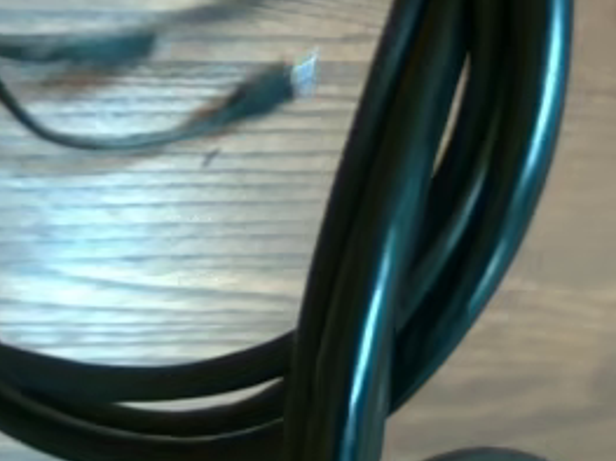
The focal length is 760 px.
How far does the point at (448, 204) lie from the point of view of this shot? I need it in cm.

7.7 cm

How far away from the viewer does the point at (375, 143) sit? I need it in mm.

73 mm

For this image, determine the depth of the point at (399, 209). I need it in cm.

7.2 cm

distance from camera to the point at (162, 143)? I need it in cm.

33.0 cm

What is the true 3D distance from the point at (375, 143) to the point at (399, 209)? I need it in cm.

0.7 cm

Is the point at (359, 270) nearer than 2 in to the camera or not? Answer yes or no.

No

